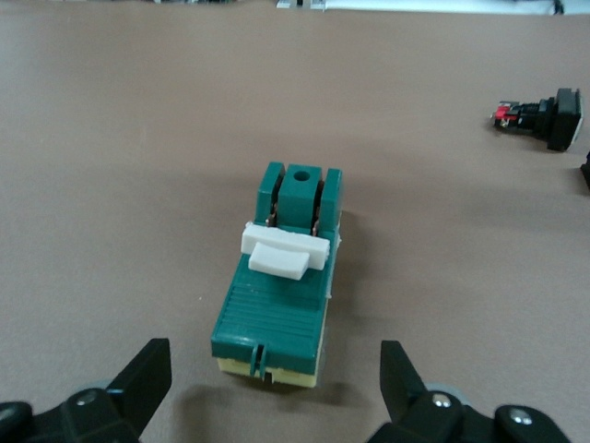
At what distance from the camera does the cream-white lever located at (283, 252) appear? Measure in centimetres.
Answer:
15.2 cm
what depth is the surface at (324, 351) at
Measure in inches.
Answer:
6.7 in
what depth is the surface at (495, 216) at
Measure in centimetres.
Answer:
23.8 cm
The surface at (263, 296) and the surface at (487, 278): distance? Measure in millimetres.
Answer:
131 mm
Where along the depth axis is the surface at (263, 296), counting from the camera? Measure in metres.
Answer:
0.157 m
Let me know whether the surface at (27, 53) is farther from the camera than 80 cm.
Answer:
No
